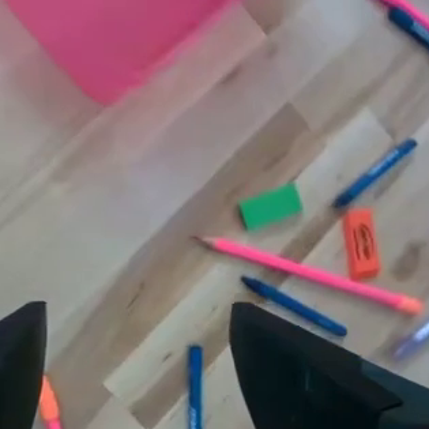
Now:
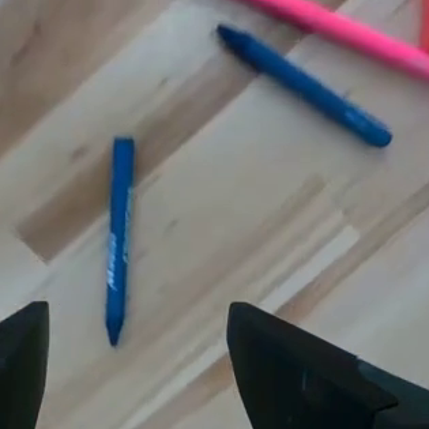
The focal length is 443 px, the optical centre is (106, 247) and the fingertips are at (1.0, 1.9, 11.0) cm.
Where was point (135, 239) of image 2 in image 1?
[204, 409]
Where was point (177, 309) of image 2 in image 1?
out of view
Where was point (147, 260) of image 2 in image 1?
[211, 424]
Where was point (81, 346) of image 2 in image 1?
out of view
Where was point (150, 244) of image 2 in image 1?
[214, 412]
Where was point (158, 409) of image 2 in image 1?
out of view
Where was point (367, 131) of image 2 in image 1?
[332, 327]
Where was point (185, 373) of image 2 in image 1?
out of view
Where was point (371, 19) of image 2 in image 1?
[320, 266]
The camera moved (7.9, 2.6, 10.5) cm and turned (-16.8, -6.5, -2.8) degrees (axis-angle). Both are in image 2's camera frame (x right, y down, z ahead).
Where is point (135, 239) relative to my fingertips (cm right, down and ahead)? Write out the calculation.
Same point in image 1: (204, 409)
Lens distortion: small
Without the rotation = (204, 409) rotated by (16.8, 6.5, 2.8) degrees = (246, 281)
Parallax in x = 246 - 135 = 111 px
Pixels from centre = 246 - 106 = 140 px
Depth = (focal length * move right - pixels from centre * move ahead) / parallax = (443 * 7.9 - 140 * 10.5) / 111 = (3499.7 - 1470) / 111 = 2029.7 / 111 = 18.3 cm
Right of the camera = (x - centre x) * depth / focal length = (135 - 106) * 18.3 / 443 = 1.2 cm
Down from the camera = (y - centre y) * depth / focal length = (239 - 247) * 18.3 / 443 = -0.3 cm
Offset = (right, down, depth) - fingertips = (1.2, -0.3, 18.3) - (1.0, 1.9, 11.0) = (0.2, -2.2, 7.3) cm
Would closing now pinch that exact spot? no
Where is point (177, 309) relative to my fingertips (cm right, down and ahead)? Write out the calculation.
Same point in image 1: out of view, so can't triangulate
Estimated depth ~ 19.4 cm
Right of the camera = (x - centre x) * depth / focal length = (177 - 106) * 19.4 / 443 = 3.1 cm
Down from the camera = (y - centre y) * depth / focal length = (309 - 247) * 19.4 / 443 = 2.7 cm
Offset = (right, down, depth) - fingertips = (3.1, 2.7, 19.4) - (1.0, 1.9, 11.0) = (2.1, 0.8, 8.4) cm
Would closing now pinch that exact spot? no
